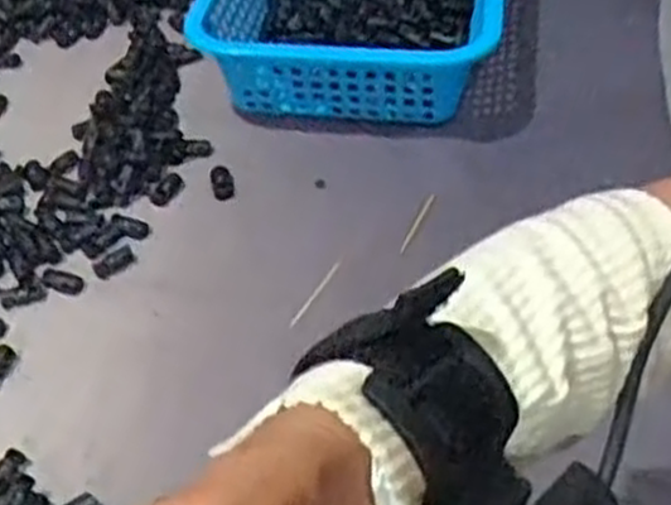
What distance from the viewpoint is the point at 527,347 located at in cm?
27.4

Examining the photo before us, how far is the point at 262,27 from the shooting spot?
811mm

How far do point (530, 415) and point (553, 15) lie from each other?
27.31 inches

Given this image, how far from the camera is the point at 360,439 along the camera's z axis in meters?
0.232

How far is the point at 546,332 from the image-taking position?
280 mm

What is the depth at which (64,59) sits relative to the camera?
80.7 centimetres

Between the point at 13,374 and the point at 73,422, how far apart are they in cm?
5.3

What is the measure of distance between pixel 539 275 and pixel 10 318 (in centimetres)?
40.3

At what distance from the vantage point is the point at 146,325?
59.0 centimetres

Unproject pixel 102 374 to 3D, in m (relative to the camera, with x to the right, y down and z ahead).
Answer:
(-0.138, 0.072, 0.566)

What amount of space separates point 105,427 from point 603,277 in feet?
1.096

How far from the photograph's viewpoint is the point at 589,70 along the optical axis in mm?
944

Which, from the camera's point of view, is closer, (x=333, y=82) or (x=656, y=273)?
(x=656, y=273)

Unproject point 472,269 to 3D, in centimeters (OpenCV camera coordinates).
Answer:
(3.9, 0.5, 28.6)

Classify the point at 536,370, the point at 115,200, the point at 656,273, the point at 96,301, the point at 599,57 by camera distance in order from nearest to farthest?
the point at 536,370
the point at 656,273
the point at 96,301
the point at 115,200
the point at 599,57

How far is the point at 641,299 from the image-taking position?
0.296 m

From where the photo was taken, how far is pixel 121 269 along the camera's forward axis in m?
0.621

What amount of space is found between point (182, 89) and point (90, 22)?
12.0 centimetres

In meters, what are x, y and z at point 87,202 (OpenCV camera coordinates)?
(-0.174, -0.035, 0.665)

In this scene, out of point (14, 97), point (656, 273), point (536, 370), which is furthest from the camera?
point (14, 97)

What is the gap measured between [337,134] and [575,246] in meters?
0.434

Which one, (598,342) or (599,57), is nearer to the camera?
(598,342)

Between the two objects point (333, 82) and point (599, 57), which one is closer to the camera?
point (333, 82)
